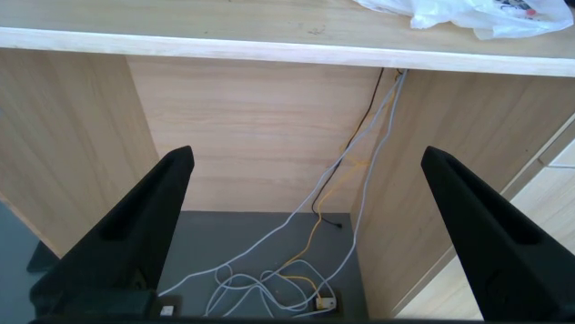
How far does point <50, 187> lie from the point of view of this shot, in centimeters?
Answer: 55.4 centimeters.
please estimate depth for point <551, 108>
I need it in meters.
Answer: 0.409 meters.
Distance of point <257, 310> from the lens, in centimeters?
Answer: 104.5 centimeters.
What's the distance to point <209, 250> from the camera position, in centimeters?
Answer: 116.2 centimeters.
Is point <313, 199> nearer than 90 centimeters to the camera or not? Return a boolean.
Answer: False
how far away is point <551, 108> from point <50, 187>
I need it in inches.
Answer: 31.7 inches.
